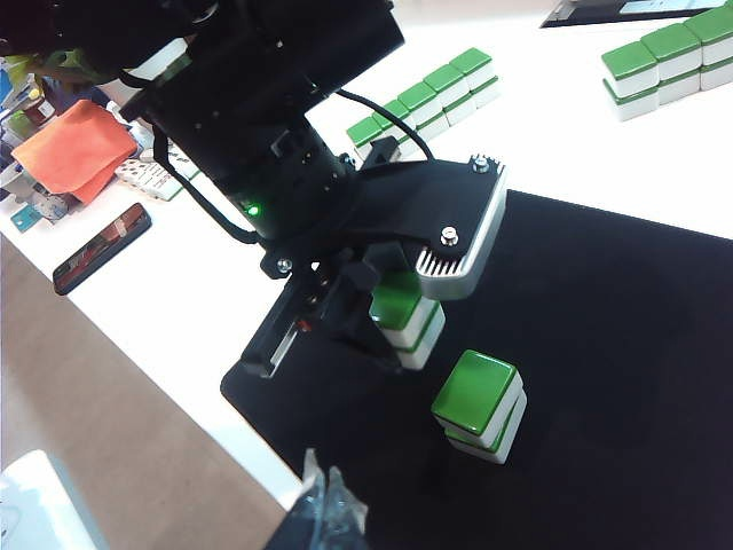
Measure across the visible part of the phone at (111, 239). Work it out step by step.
True span ≈ 15.5 cm
Opposite edges: (54, 286), (146, 212)
Apparent span = √((146 − 54)² + (286 − 212)²) = 118 px
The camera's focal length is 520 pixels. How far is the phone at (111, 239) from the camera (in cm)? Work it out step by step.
Depth = focal length × true span / apparent span = 520 × 15.5 / 118 = 68.3 cm
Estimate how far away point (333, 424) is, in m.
0.37
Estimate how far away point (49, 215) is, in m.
0.89
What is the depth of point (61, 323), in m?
2.28
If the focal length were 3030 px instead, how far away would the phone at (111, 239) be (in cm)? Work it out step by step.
Depth = focal length × true span / apparent span = 3030 × 15.5 / 118 = 398.0 cm
